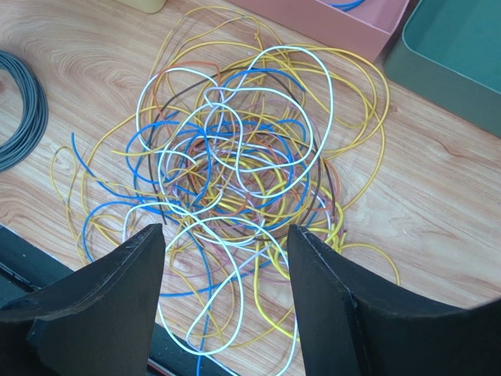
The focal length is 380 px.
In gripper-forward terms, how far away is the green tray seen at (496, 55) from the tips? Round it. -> ~20 cm
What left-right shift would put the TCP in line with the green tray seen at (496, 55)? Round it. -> right: 22 cm
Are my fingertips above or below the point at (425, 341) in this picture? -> above
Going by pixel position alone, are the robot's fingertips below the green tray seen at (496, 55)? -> yes
